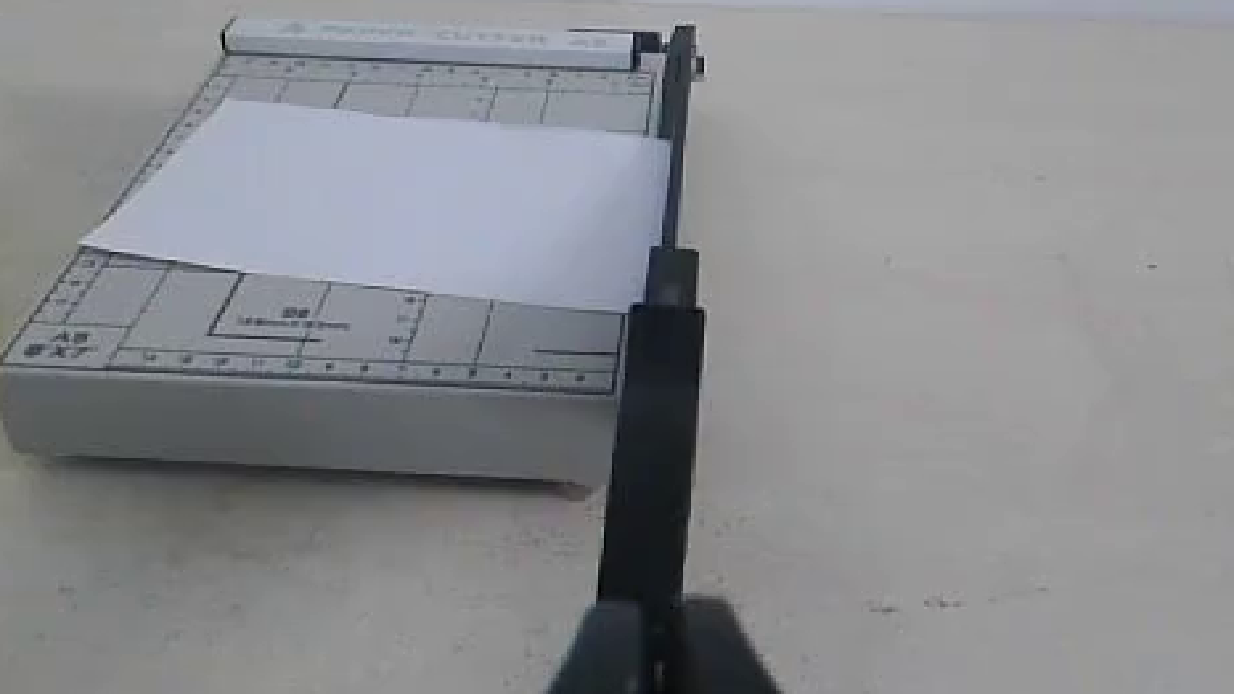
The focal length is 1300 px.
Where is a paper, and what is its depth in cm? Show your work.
Location: (544, 215)
Opposite edges: (154, 172), (657, 228)
Size in the image = √((657 − 154)² + (228 − 172)²) = 506 px
Real size ≈ 17.4 cm
Depth = focal length × real size ÷ size in the image = 1300 × 17.4 ÷ 506 = 44.7 cm
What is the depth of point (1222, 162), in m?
0.54
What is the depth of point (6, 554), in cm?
35.9
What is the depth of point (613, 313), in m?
0.39
